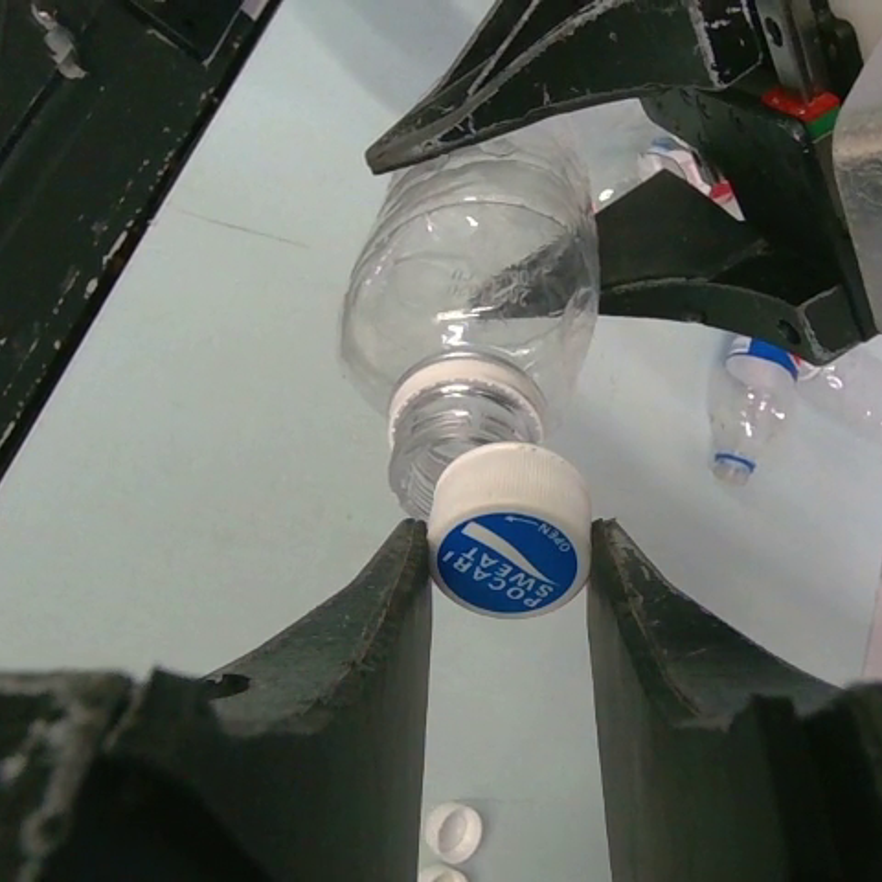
the white cap located at x=509, y=528 width (real) - 28 millimeters
which nearer the bottle located at x=471, y=298 vs the white cap located at x=509, y=528 - The white cap
width of the bottle located at x=471, y=298 in scene - 53 millimeters
